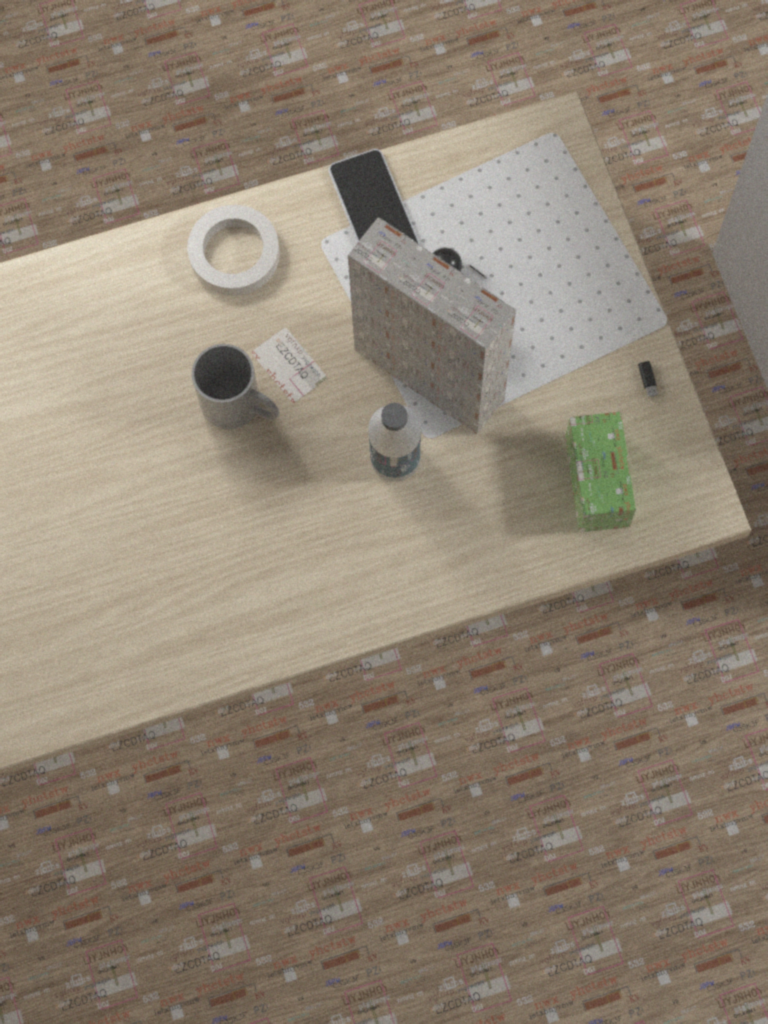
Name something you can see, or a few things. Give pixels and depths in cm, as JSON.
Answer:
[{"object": "card", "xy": [289, 365], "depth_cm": 243.4}]

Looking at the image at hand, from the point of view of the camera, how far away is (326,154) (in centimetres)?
332.5

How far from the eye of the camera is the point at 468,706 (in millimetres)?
3045

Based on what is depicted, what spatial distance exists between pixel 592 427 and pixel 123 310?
23.83 inches

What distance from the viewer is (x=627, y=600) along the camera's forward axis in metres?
3.09

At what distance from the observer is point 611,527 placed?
2359 mm

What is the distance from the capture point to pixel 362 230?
2.48 meters

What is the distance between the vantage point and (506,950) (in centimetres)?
293.6

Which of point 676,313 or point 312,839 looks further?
point 676,313

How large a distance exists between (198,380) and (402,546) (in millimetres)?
317

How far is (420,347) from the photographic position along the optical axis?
2.27 m

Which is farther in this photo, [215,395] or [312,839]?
[312,839]

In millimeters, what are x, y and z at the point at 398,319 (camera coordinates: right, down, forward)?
(16, -218, 2237)

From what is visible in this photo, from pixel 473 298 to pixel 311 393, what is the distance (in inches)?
13.43

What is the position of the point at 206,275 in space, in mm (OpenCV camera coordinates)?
(-220, -293, 2445)

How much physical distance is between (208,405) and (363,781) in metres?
0.88

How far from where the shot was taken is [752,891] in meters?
2.96

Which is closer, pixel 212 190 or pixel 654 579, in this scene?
pixel 654 579
